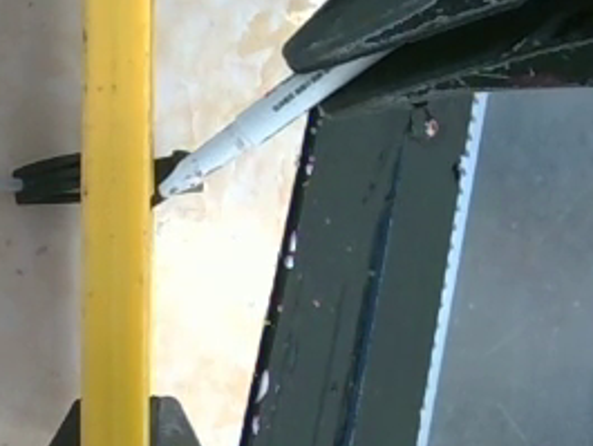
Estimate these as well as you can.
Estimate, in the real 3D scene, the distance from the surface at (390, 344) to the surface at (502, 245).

I get 4.7 inches.

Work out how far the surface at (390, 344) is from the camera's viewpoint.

Its depth is about 19.8 inches.

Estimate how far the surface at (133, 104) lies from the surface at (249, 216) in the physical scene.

Approximately 14.0 inches.

